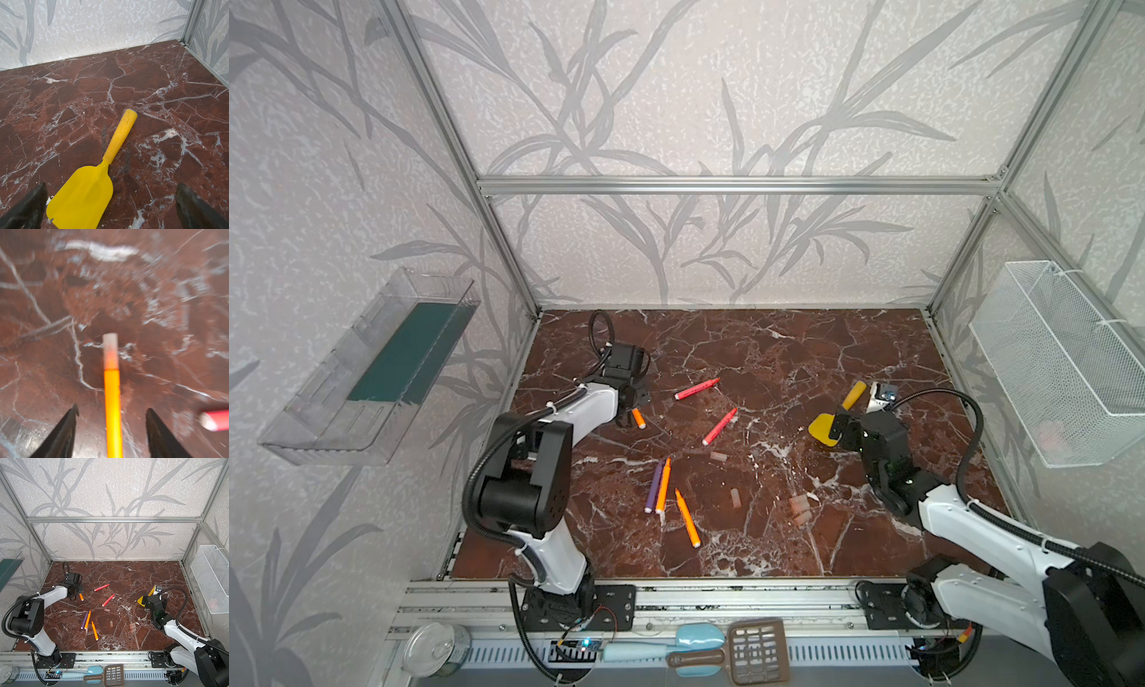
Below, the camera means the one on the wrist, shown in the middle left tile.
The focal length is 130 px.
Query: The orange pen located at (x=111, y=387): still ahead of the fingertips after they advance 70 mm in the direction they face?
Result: No.
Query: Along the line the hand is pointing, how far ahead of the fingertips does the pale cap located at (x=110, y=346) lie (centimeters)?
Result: 5.9 cm.
